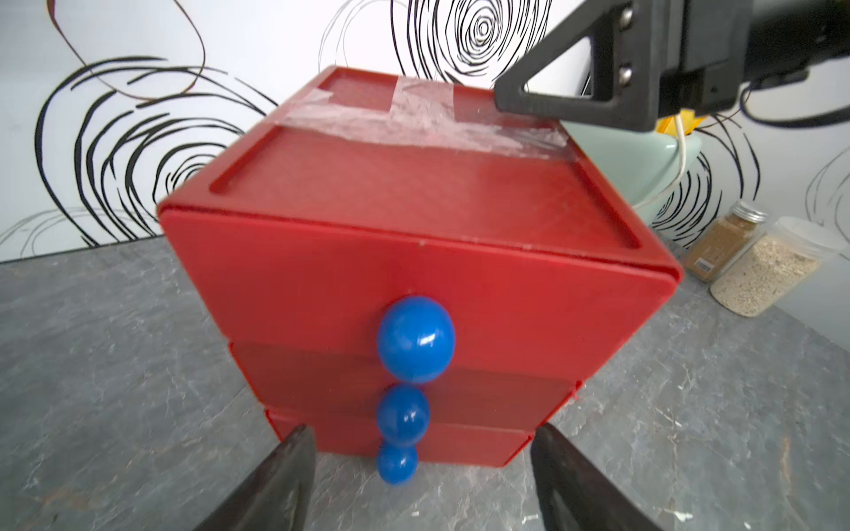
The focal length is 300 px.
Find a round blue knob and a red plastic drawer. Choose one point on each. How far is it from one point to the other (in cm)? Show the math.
Round blue knob: pixel (417, 328), depth ≈ 10.6 cm
Red plastic drawer: pixel (453, 443), depth ≈ 22.0 cm
Difference in the image plane ≈ 10.4 cm
Depth difference = 22.0 - 10.6 = 11.4 cm
Total distance = sqrt(difference in the image plane^2 + depth difference^2) = sqrt(10.4^2 + 11.4^2) = 15.4 cm
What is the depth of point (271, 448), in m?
0.250
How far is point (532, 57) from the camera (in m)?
0.156
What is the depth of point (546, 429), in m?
0.088
